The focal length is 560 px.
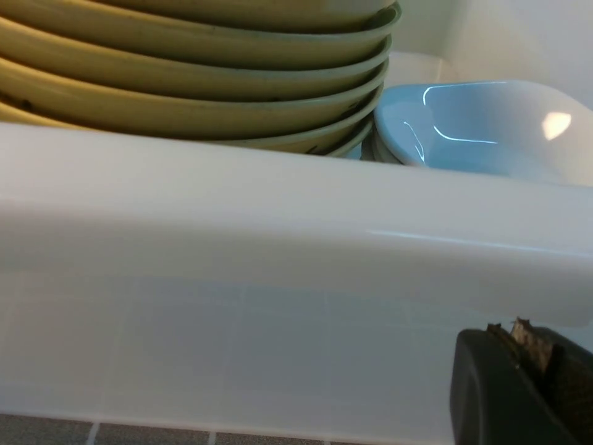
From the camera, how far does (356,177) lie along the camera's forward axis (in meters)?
0.130

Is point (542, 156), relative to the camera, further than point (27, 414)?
Yes

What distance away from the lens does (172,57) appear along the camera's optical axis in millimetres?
192

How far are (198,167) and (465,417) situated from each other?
0.249ft

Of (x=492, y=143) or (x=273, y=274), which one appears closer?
(x=273, y=274)

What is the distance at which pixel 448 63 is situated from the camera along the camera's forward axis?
574 millimetres

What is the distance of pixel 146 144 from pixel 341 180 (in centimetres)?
4.5

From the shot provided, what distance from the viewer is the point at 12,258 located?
0.124 m

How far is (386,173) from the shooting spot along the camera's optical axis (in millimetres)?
132

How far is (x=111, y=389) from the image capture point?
0.202 meters

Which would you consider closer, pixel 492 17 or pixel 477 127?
pixel 477 127

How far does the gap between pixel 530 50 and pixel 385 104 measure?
19.7 centimetres

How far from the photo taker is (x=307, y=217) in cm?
11.9

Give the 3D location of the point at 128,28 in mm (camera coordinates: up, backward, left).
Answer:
(63, -183, 55)

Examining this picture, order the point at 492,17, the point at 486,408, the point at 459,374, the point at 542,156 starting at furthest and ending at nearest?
the point at 492,17, the point at 542,156, the point at 459,374, the point at 486,408

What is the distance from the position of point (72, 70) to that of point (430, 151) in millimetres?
183

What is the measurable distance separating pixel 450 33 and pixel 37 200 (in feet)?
1.765

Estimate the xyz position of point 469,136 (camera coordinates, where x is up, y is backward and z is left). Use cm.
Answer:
(4.8, -31.2, -9.6)

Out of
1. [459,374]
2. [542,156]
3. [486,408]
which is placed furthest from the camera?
[542,156]

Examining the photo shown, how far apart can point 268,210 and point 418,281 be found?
3.8 cm

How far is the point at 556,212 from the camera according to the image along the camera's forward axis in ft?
0.428

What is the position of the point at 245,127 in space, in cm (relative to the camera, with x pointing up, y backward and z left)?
(3.6, -21.3, 1.9)

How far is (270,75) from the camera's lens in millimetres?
204
